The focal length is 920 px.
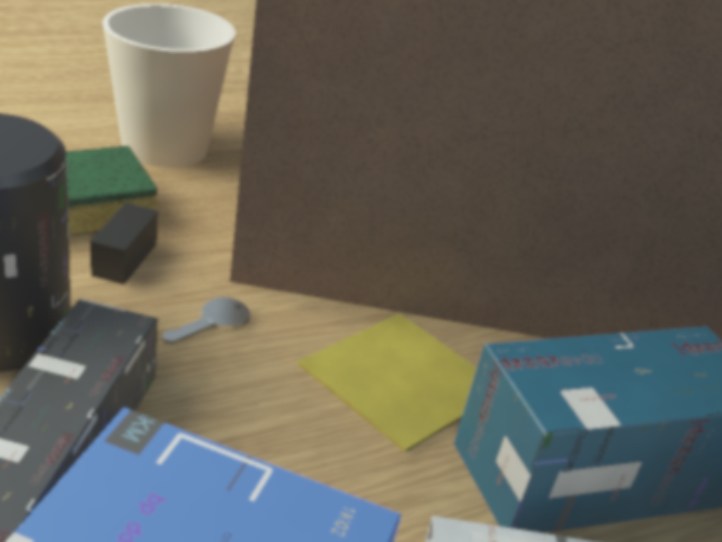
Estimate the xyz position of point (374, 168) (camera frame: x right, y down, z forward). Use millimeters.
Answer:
(7, -55, 500)

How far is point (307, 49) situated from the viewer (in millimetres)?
467

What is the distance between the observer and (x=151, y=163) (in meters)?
0.65

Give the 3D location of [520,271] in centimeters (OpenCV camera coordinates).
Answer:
(8.9, 0.0, 52.7)

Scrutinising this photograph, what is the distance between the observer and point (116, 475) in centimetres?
32.1

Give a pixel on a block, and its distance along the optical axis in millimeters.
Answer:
(123, 243), 519 millimeters

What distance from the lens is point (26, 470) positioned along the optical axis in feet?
1.14

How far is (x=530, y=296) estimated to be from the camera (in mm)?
536

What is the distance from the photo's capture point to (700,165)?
0.49m

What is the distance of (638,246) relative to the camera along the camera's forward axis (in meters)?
0.51

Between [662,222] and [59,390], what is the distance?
322mm

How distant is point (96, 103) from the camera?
0.72 metres
